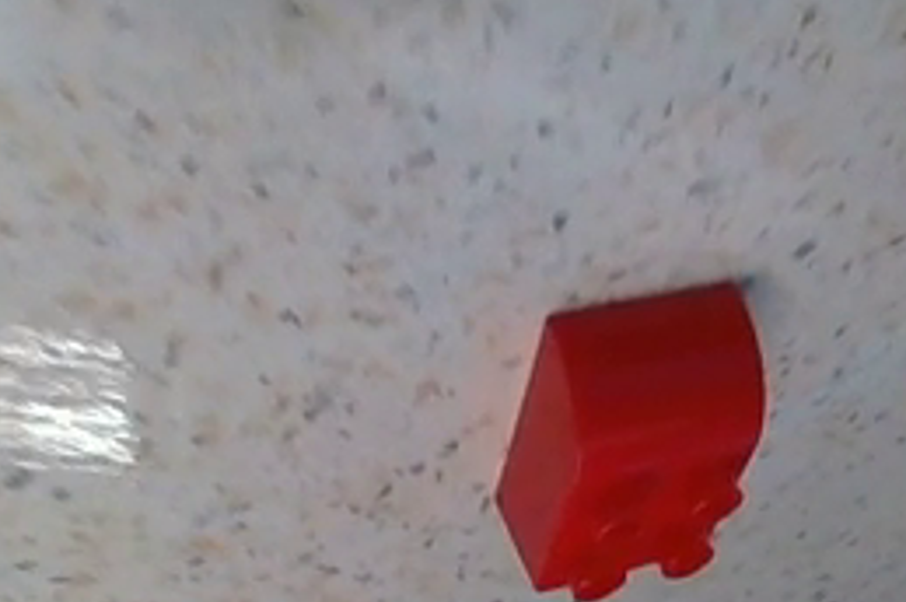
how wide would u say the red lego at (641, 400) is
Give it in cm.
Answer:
It's about 4.0 centimetres across.
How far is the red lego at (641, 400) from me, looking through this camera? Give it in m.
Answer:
Maybe 0.197 metres.
